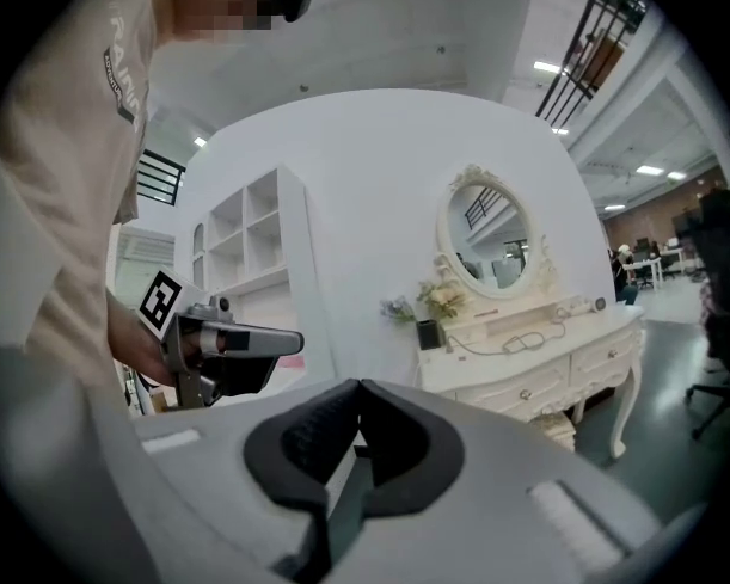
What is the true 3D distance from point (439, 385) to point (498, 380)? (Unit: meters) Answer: 0.166
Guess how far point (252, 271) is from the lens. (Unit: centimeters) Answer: 93.4
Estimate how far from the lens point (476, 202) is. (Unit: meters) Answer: 0.860
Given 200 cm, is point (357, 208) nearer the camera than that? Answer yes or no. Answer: yes
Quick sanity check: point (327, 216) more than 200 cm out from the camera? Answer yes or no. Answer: no
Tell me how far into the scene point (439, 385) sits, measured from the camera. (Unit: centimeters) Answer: 46.2
